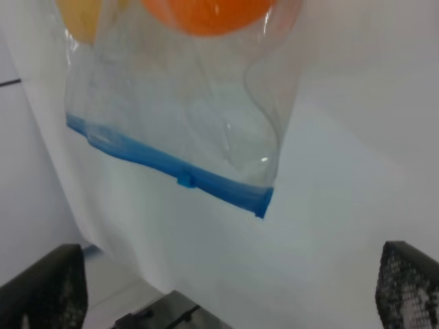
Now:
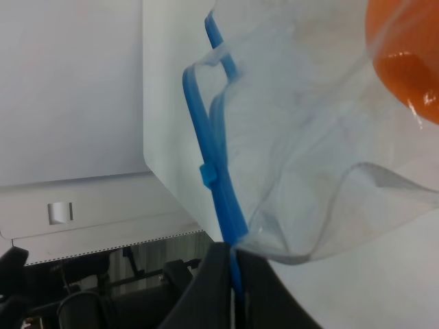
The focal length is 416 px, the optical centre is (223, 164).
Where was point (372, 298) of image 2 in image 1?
[234, 279]
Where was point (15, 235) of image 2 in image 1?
out of view
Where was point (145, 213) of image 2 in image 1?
[116, 292]
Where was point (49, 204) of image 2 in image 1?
hidden
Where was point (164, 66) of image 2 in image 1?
[58, 146]
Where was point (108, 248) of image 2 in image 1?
out of view
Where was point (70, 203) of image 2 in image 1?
hidden
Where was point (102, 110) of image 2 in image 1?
[23, 207]
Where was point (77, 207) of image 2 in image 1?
hidden
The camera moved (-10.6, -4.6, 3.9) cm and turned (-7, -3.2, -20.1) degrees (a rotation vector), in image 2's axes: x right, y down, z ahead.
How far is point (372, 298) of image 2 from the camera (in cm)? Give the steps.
In image 1: (234, 279)
Lens distortion: small
Corrected for the turn = (234, 279) rotated by (7, 3.2, 20.1) degrees = (226, 228)
Shift in x = 226 - 372 = -146 px
Pixels from centre = 226 - 223 = 3 px
Depth = (focal length * move right - pixels from centre * move ahead) / shift = (416 * (-10.6) - 3 * 3.9) / (-146) = (-4409.6 - 11.7) / (-146) = -4421.3 / (-146) = 30.3 cm
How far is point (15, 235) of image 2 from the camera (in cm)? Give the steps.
In image 1: out of view, so can't triangulate
Depth by eye ~ 125.7 cm
